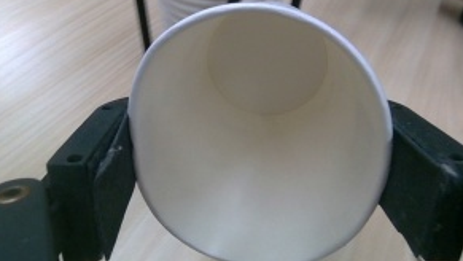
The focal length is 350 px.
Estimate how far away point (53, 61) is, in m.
0.26
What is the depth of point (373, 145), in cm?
8.6
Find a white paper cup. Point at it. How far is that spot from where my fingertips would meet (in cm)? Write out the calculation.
Where the fingertips would meet: at (244, 120), depth: about 11.4 cm
White paper cup: at (260, 113), depth: about 15.1 cm
Ahead = object depth - fingertip depth = 15.1 - 11.4 = 3.7 cm
Right of the fingertips: about 1.0 cm
Down from the fingertips: about 0.0 cm
Total distance = sqrt(ahead^2 + right^2 + down^2) = sqrt(3.7^2 + 1.0^2 + 0.0^2) = 3.8 cm
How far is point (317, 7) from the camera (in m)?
0.33
